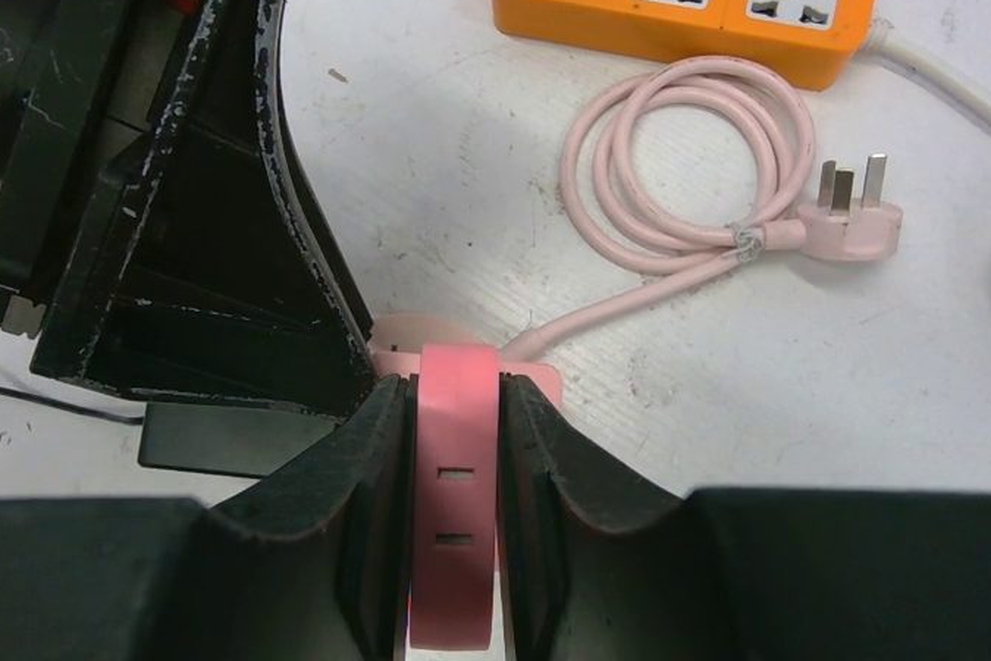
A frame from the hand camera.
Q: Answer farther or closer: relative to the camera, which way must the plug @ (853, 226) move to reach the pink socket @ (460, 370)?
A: Closer
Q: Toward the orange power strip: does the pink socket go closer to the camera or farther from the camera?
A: Farther
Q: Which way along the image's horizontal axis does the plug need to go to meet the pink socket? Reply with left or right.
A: Left
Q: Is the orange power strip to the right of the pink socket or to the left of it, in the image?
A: Right
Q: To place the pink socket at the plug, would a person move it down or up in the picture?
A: Up
